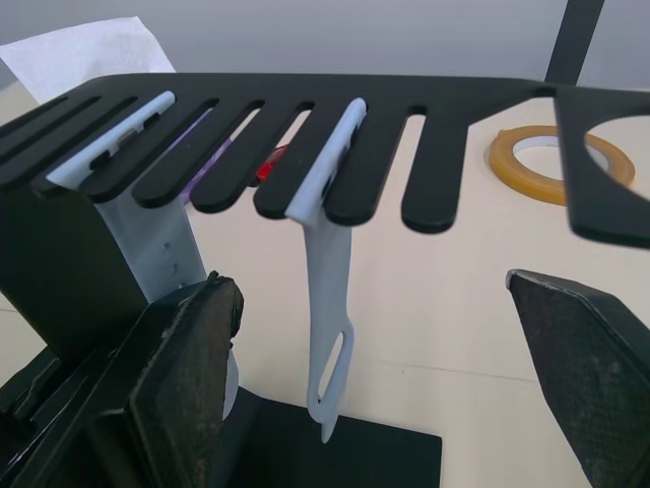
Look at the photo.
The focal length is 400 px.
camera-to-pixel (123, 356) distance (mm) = 60
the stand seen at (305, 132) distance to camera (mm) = 74
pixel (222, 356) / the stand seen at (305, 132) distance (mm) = 50
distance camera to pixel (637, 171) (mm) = 347
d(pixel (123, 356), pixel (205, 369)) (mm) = 17
